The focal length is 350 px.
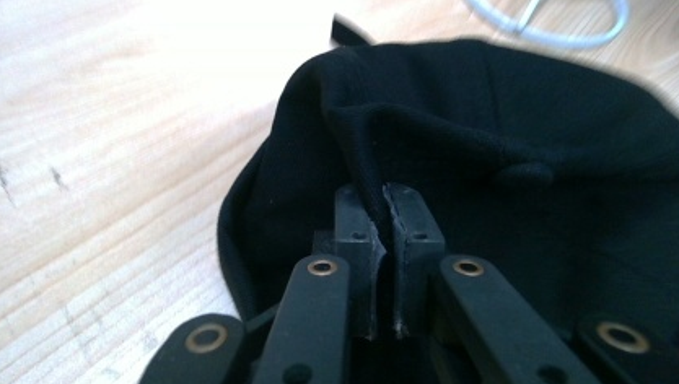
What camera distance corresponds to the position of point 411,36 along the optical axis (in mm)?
255

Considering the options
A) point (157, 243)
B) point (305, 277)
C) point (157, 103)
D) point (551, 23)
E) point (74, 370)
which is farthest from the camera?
point (551, 23)

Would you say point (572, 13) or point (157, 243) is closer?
point (157, 243)

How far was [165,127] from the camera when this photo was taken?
0.198 m

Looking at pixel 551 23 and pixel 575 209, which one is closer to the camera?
pixel 575 209

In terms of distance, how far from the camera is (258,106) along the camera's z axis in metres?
0.211

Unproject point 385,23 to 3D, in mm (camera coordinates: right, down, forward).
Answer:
(33, -124, 259)

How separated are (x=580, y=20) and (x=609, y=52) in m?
0.039

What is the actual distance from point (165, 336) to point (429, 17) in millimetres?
268

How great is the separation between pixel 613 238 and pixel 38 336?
0.267 m

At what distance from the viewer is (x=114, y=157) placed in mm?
186

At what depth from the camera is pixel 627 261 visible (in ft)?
0.571

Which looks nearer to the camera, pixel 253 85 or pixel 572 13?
pixel 253 85

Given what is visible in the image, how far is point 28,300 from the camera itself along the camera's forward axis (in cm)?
14.9

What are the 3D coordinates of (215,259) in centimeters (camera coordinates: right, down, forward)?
(-5.8, 3.1, 16.4)

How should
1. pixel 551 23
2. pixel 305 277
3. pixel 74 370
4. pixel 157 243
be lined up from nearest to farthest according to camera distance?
pixel 305 277 < pixel 74 370 < pixel 157 243 < pixel 551 23

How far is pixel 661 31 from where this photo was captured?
28.4 cm

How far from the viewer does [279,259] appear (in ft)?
0.487

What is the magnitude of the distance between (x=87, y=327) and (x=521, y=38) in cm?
32.0

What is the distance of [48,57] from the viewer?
0.216 m

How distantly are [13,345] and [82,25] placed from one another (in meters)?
0.200

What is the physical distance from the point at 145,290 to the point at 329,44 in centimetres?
18.7

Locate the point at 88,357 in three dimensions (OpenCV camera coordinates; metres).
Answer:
(-0.100, 0.066, 0.140)
